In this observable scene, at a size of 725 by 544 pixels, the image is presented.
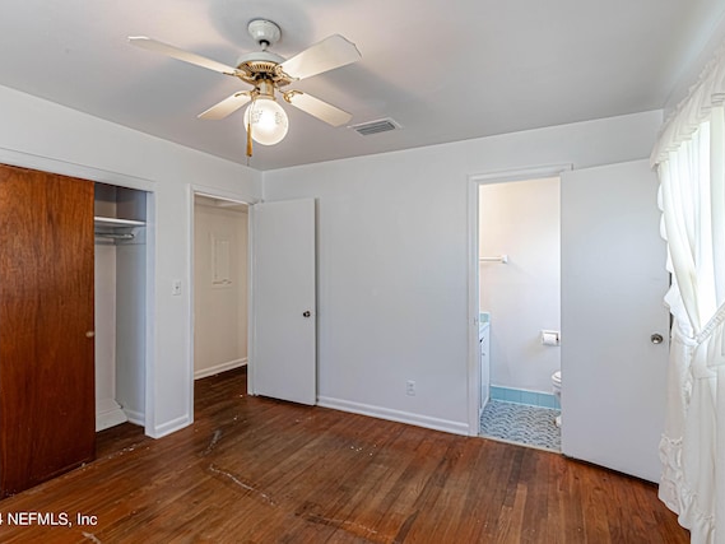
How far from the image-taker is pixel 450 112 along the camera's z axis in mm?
2610

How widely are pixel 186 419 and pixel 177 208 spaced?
182 centimetres

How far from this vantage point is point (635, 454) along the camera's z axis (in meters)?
2.46

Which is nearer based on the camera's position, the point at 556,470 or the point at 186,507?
the point at 186,507

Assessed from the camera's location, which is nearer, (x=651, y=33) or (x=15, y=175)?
(x=651, y=33)

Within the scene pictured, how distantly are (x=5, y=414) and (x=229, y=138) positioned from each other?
232 cm

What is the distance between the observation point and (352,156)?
11.9 ft

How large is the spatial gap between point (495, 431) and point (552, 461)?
23.7 inches

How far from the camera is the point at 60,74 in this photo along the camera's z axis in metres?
2.11

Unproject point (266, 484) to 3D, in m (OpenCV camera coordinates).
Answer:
(-0.60, 1.34, 2.44)

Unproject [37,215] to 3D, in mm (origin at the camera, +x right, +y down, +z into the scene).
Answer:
(-2003, -346, 2401)

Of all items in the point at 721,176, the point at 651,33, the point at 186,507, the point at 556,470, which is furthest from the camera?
the point at 556,470

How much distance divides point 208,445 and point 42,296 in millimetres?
1535

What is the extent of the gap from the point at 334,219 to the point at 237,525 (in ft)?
8.42

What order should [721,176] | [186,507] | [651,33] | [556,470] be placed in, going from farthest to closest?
1. [556,470]
2. [186,507]
3. [651,33]
4. [721,176]

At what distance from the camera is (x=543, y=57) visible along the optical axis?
193 centimetres

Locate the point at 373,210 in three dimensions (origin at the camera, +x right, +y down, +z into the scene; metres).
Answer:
(0.11, -0.57, 3.58)

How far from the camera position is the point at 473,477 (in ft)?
8.33

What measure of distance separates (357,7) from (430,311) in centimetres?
234

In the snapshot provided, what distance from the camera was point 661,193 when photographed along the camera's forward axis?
210 cm

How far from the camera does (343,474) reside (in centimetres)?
258

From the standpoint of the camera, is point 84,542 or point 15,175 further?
point 15,175

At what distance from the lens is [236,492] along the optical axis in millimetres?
2363
